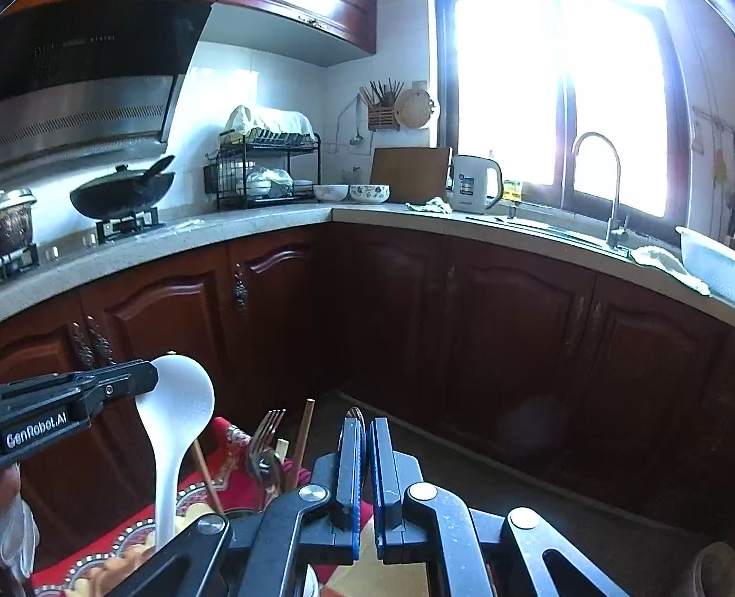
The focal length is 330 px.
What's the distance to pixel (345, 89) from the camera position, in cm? About 148.0 cm.
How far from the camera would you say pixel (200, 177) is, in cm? About 115.2 cm.
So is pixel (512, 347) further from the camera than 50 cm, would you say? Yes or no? Yes.
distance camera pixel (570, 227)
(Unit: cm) About 108.1 cm.
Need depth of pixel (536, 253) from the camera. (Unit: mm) About 705 mm.
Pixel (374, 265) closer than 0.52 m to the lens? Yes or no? No.
